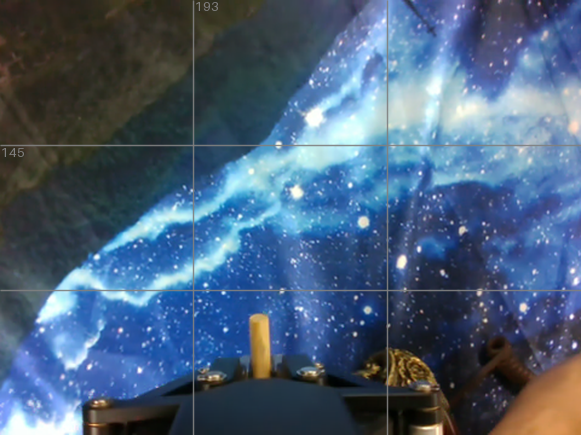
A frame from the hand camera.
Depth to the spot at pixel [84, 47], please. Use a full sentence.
In this image, the depth of the spot at pixel [84, 47] is roughly 30.6 cm.
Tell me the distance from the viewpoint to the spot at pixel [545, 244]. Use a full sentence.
Relative to the camera, the spot at pixel [545, 244] sits at a depth of 41.4 cm.
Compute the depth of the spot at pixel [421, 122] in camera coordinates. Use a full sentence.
The distance between the lens and the spot at pixel [421, 122] is 37.2 cm.
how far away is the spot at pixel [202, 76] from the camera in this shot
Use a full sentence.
The distance between the lens and the spot at pixel [202, 76] is 32.8 cm.
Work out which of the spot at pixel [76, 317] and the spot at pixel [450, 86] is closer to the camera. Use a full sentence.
Of the spot at pixel [76, 317] and the spot at pixel [450, 86], the camera is closer to the spot at pixel [76, 317].
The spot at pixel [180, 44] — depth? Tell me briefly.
The spot at pixel [180, 44] sits 32.3 cm from the camera.
